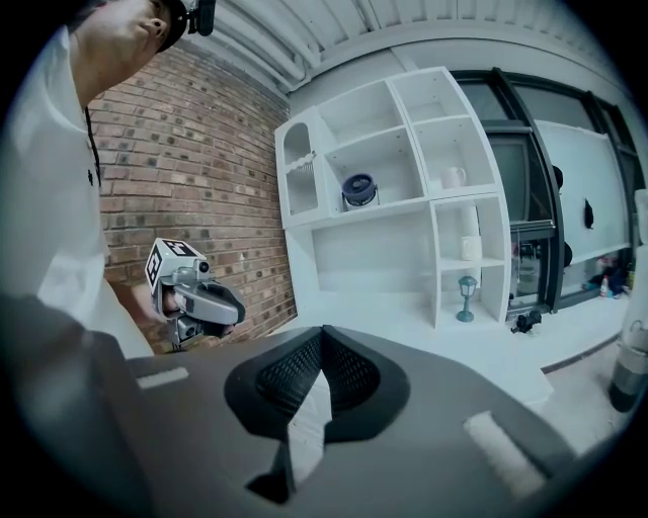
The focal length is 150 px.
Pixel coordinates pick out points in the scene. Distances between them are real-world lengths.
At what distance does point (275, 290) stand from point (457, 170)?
109.1 cm

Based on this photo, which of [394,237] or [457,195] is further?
[394,237]

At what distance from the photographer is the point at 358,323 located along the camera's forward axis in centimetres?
70.1

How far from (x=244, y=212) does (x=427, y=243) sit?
1.009m

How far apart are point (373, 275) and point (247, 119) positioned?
50.91 inches

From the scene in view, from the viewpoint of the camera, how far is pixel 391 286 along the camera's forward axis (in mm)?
856

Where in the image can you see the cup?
[470, 248]

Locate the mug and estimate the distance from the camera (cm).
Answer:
(455, 179), 45.0 cm

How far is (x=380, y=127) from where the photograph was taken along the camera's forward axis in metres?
0.740

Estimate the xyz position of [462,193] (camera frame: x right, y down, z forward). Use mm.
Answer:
(497, -215, 419)

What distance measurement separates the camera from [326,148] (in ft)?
2.330

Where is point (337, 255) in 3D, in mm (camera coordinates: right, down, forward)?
(89, 13, 991)

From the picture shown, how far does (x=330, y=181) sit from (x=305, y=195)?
0.188m

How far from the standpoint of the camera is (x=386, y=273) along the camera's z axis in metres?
0.863

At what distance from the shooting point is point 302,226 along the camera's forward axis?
0.813 m

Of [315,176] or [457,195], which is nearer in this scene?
[457,195]

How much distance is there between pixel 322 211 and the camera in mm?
691

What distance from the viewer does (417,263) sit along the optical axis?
779 millimetres
